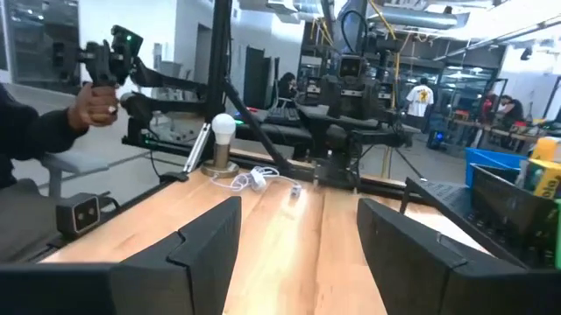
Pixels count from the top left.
forward reach from the fingertips to the blue basket at pixel (486, 157) (centimetres): 30.4
L/R of the blue basket at pixel (486, 157) w.r.t. gripper: right
